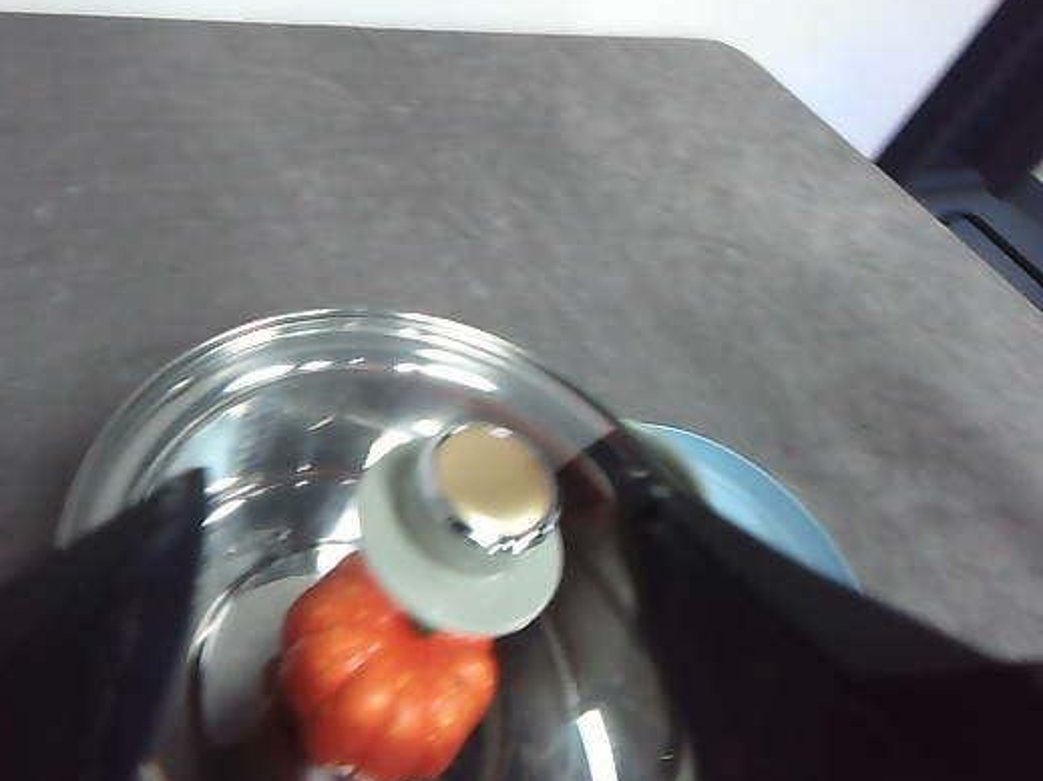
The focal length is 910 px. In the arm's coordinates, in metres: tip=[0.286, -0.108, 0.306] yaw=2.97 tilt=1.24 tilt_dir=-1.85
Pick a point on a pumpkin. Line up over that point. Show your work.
Pumpkin: at (382, 689)
Spot straight below the gripper: below the image
Offset right in the image: about 0.046 m
Offset up in the image: about 0.071 m
Image right, in the arm's axes = (cos(yaw), sin(yaw)) = (cos(2.97), sin(2.97)) = (-0.985, 0.171)
Image up, in the arm's axes = (-sin(yaw), cos(yaw)) = (-0.171, -0.985)
Move = offset right * image right + offset up * image up = 0.046 * (-0.985, 0.171) + 0.071 * (-0.171, -0.985) = (-0.057, -0.062) m
Target = tip + move = (0.286, -0.108) + (-0.057, -0.062) = (0.229, -0.170) m
Length of the move = sqrt((-0.057)^2 + (-0.062)^2) = 0.084 m
Already lined up (within 0.02 m)? 0.084 >= 0.02, so no
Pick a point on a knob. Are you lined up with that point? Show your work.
Knob: at (465, 531)
Spot straight below the gripper: below the image
Offset right in the image: about 0.045 m
Offset up in the image: about 0.074 m
Image right, in the arm's axes = (cos(yaw), sin(yaw)) = (cos(2.97), sin(2.97)) = (-0.985, 0.171)
Image up, in the arm's axes = (-sin(yaw), cos(yaw)) = (-0.171, -0.985)
Move = offset right * image right + offset up * image up = 0.045 * (-0.985, 0.171) + 0.074 * (-0.171, -0.985) = (-0.057, -0.065) m
Target = tip + move = (0.286, -0.108) + (-0.057, -0.065) = (0.229, -0.173) m
Length of the move = sqrt((-0.057)^2 + (-0.065)^2) = 0.086 m
Lined up (within 0.02 m)? 0.086 >= 0.02, so no
